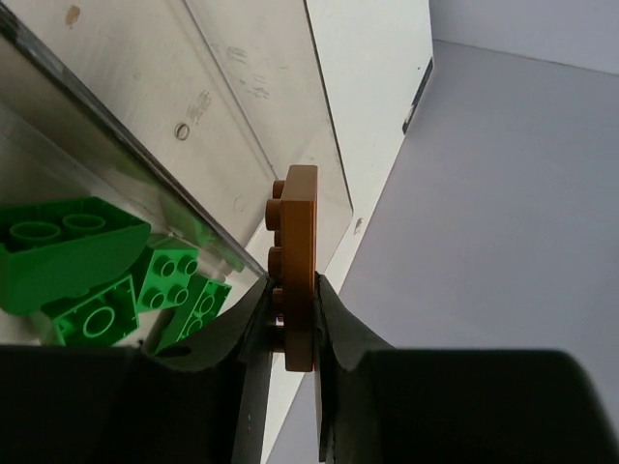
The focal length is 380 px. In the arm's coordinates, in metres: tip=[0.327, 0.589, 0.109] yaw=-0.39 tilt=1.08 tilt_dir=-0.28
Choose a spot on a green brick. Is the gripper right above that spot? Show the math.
Green brick: at (166, 265)
Going straight down, the gripper lands at: (201, 239)
Offset right in the image ≈ -0.010 m
Offset up in the image ≈ -0.015 m
Image right, in the arm's axes = (cos(yaw), sin(yaw)) = (cos(-0.39), sin(-0.39)) = (0.925, -0.380)
Image up, in the arm's axes = (-sin(yaw), cos(yaw)) = (0.380, 0.925)
Move = offset right * image right + offset up * image up = -0.010 * (0.925, -0.380) + (-0.015) * (0.380, 0.925) = (-0.015, -0.010) m
Goal = tip + move = (0.327, 0.589) + (-0.015, -0.010) = (0.312, 0.579) m
Length of the move = sqrt((-0.015)^2 + (-0.010)^2) = 0.018 m
Lined up (within 0.02 m)? 0.018 < 0.02, so yes
